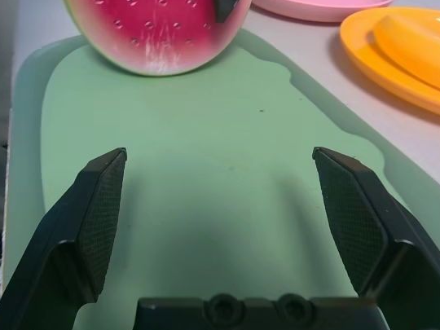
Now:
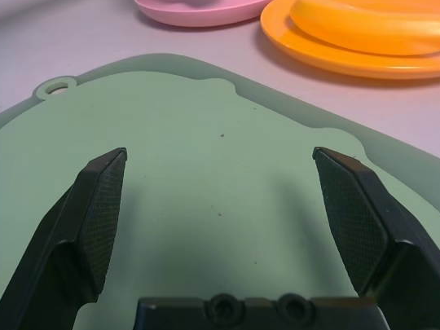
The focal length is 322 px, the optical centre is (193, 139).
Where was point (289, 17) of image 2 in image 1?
[372, 32]
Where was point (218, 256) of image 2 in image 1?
[219, 203]
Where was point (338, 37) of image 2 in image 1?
[410, 63]
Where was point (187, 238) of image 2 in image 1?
[199, 180]
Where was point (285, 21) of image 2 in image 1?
[367, 35]
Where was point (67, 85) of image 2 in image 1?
hidden
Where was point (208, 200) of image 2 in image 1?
[228, 158]
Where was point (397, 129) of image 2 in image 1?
[428, 163]
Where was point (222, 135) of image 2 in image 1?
[262, 113]
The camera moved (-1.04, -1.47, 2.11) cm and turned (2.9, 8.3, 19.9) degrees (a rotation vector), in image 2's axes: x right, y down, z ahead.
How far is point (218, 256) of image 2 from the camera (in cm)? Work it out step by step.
Same point in image 1: (219, 203)
Lens distortion: small
Without the rotation = (219, 203) rotated by (-2.9, -8.3, -19.9) degrees = (196, 215)
Disparity in y = 215 − 256 = -41 px
Pixels from centre = 215 − 139 = 76 px
Depth = (focal length × move down − pixels from centre × move ahead) ÷ disparity = (322 × (-1.47) − 76 × 2.11) ÷ (-41) = (-473.34 − 160.36) ÷ (-41) = -633.7 ÷ (-41) = 15.5 cm
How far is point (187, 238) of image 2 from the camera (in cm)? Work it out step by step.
Same point in image 1: (199, 180)
Lens distortion: small
Without the rotation = (199, 180) rotated by (-2.9, -8.3, -19.9) degrees = (170, 200)
Disparity in y = 200 − 238 = -38 px
Pixels from centre = 200 − 139 = 61 px
Depth = (focal length × move down − pixels from centre × move ahead) ÷ disparity = (322 × (-1.47) − 61 × 2.11) ÷ (-38) = (-473.34 − 128.71) ÷ (-38) = -602.05 ÷ (-38) = 15.8 cm
